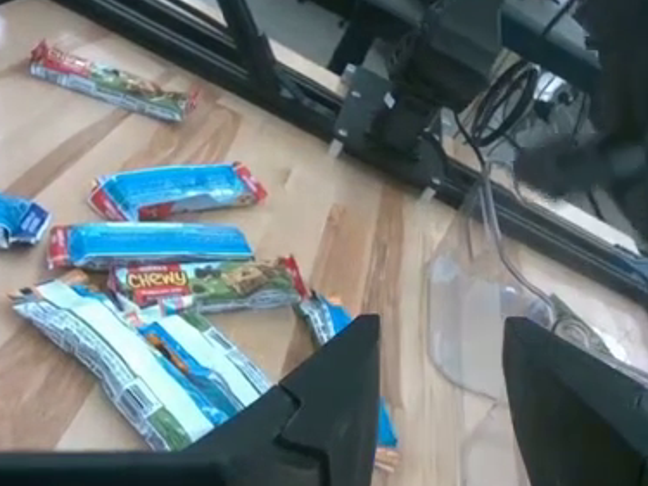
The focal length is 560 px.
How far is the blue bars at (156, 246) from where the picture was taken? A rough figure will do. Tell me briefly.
That's 0.34 metres.

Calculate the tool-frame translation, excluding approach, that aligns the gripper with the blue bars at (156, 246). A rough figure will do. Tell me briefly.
It's 0.15 metres left and 0.07 metres down.

